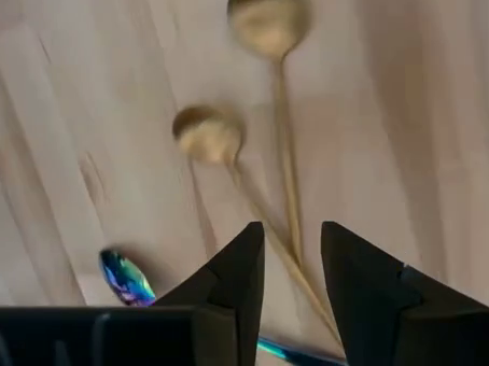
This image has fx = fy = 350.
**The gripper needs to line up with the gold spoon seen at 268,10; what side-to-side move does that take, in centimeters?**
0.9 to the left

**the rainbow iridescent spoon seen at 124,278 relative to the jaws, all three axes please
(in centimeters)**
11.3 to the left / 10.4 down / 11.3 forward

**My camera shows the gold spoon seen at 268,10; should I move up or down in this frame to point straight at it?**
up

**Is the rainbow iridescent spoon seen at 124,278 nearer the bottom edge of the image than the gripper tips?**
yes

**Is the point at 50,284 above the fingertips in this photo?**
no

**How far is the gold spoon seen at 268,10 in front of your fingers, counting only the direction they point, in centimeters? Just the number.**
8.5

